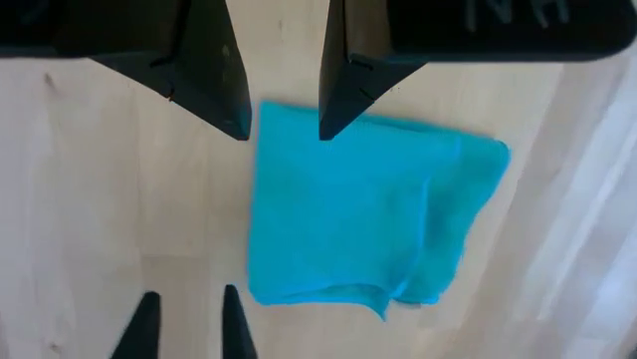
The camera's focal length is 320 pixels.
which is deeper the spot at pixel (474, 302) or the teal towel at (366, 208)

spot at pixel (474, 302)

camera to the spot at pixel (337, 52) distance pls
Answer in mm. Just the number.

68

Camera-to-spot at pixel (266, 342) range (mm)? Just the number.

278

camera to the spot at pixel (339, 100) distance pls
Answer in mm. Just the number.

75

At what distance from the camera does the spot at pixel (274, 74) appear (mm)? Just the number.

193

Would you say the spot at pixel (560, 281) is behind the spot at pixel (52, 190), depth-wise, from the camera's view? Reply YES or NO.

YES.

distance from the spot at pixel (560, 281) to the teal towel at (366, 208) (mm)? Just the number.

222

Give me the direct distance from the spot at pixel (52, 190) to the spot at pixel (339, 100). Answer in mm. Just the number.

213

